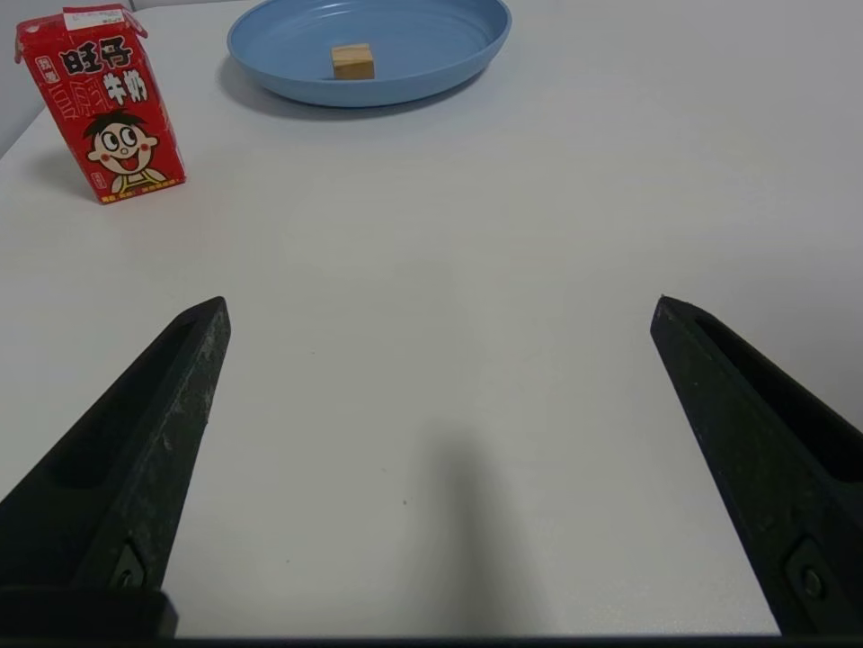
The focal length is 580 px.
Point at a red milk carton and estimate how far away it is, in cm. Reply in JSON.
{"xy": [101, 104], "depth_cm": 28.3}
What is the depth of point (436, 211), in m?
0.294
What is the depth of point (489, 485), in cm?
18.9
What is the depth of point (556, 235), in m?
0.275
